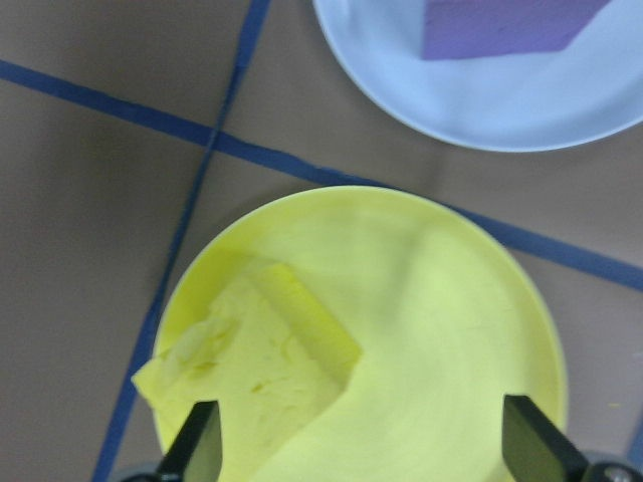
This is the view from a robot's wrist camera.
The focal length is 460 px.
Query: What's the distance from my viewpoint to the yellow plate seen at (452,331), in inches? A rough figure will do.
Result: The camera sees the yellow plate seen at (452,331) at a depth of 9 inches.
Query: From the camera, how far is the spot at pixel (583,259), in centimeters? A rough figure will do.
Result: The camera is separated from the spot at pixel (583,259) by 23 centimeters.
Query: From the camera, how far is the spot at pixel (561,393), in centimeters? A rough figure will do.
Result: From the lens, the spot at pixel (561,393) is about 22 centimeters away.
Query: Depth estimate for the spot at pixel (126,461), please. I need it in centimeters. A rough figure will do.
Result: Along the camera's viewing axis, the spot at pixel (126,461) is 28 centimeters out.
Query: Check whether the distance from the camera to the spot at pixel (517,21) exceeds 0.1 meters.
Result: yep
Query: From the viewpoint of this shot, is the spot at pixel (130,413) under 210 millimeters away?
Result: nope
